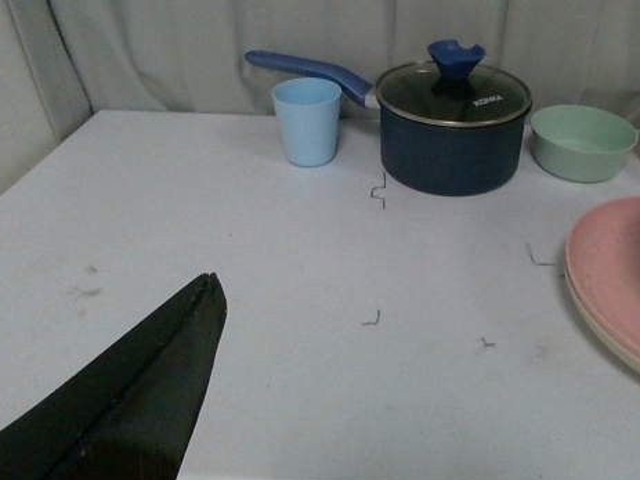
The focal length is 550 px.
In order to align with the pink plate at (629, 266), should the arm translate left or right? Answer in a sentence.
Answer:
Relative to the gripper, the pink plate at (629, 266) is on the right.
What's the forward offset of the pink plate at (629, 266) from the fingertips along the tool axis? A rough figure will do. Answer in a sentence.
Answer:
The along-axis distance from the fingertips to the pink plate at (629, 266) works out to 12 in.
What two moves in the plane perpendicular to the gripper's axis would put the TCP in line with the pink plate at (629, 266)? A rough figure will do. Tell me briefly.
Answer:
Move the gripper 8 in right and 10 in down.
